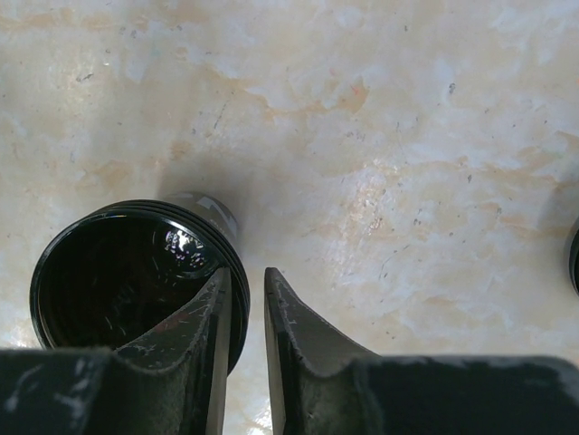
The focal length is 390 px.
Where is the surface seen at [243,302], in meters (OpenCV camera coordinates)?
(-0.018, 0.033, 0.153)

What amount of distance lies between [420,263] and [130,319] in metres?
0.185

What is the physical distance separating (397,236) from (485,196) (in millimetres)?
60

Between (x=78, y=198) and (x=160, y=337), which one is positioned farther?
(x=78, y=198)

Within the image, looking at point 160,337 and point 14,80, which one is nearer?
point 160,337

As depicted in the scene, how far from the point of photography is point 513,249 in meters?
0.267

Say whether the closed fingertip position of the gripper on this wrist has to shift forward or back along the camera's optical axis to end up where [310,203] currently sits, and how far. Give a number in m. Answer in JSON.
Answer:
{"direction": "forward", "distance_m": 0.108}

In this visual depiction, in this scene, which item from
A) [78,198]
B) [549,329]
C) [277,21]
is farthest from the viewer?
[549,329]

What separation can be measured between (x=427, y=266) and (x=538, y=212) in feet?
0.251

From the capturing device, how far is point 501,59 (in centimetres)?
23.8

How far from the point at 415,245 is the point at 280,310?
0.185 m

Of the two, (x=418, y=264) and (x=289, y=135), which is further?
(x=418, y=264)

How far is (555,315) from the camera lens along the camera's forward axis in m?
0.279

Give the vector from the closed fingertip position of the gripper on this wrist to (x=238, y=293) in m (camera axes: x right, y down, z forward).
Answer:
(-0.004, 0.008, 0.001)

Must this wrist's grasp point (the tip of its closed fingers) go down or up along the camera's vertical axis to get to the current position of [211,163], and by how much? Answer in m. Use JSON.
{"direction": "up", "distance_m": 0.056}

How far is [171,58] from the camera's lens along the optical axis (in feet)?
0.764

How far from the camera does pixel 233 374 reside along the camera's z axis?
0.286 metres

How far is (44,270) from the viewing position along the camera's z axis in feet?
0.481

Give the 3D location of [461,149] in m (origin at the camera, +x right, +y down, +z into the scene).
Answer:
(0.106, -0.042, 0.250)

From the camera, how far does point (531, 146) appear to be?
0.251 m

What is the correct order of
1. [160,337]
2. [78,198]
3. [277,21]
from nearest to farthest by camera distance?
[160,337] < [277,21] < [78,198]

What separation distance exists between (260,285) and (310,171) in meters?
0.085

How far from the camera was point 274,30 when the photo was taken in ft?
0.757

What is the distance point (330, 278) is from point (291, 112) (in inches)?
4.43

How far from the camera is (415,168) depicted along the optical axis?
0.252 metres

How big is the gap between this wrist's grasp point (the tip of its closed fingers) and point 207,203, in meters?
0.095

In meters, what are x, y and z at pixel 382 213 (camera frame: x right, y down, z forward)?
(0.059, -0.003, 0.259)
